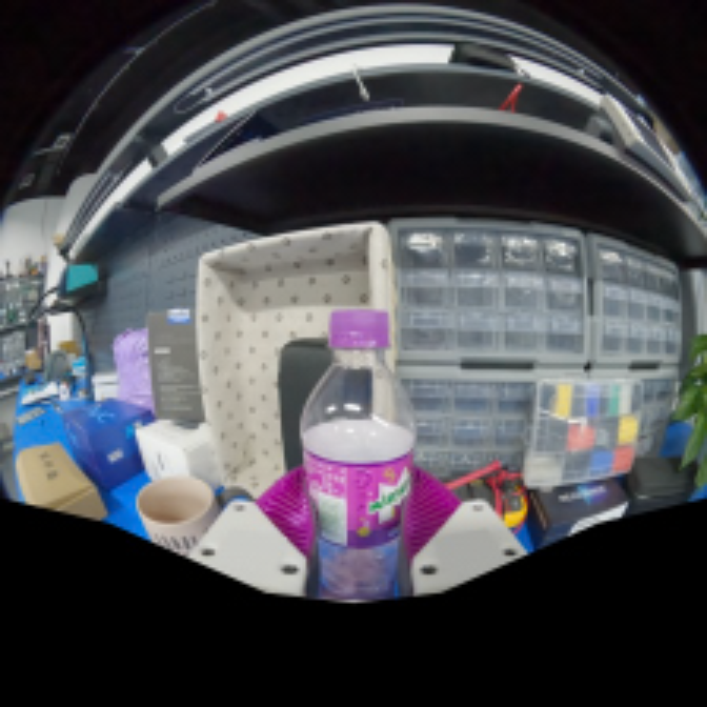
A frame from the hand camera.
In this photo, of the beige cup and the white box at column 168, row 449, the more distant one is the white box.
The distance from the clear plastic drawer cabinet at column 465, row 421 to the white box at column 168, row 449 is 40 cm.
